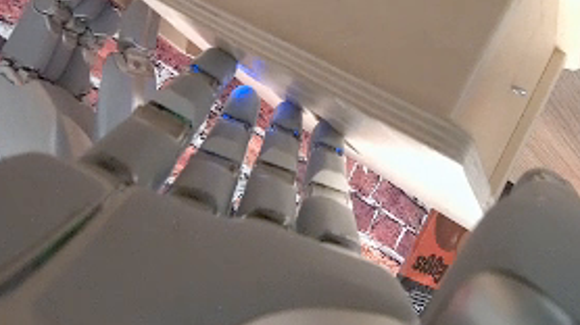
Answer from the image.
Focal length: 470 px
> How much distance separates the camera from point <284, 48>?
about 5.3 in
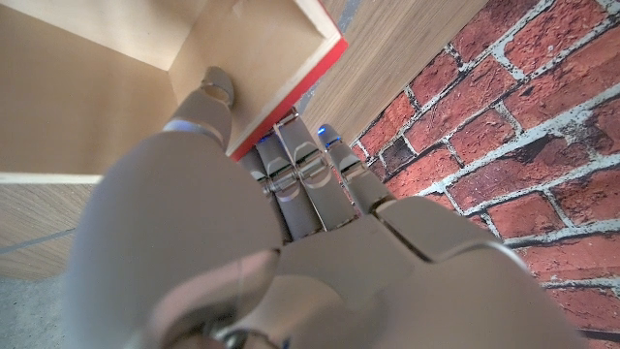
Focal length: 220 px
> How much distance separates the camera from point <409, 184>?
about 21.2 in
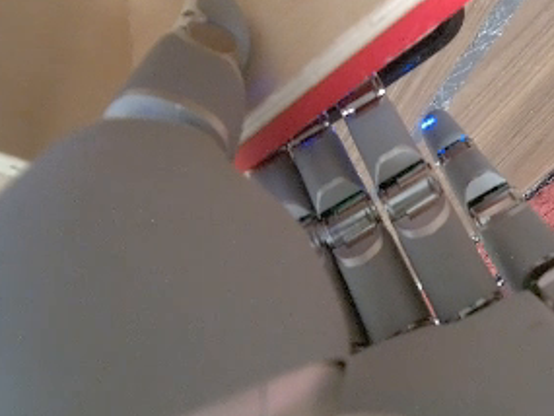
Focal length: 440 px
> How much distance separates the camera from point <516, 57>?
about 11.2 in
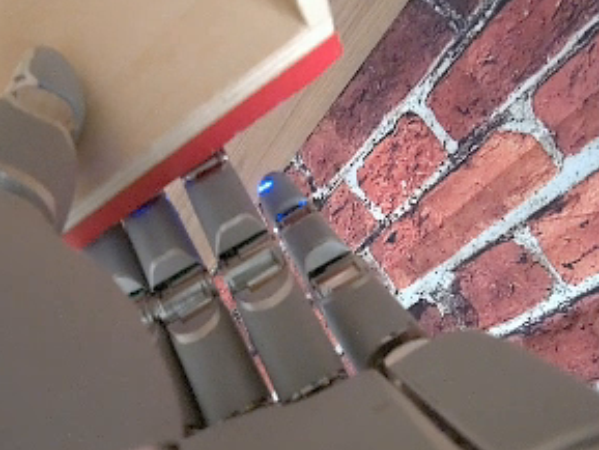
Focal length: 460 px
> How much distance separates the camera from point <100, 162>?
about 4.7 in
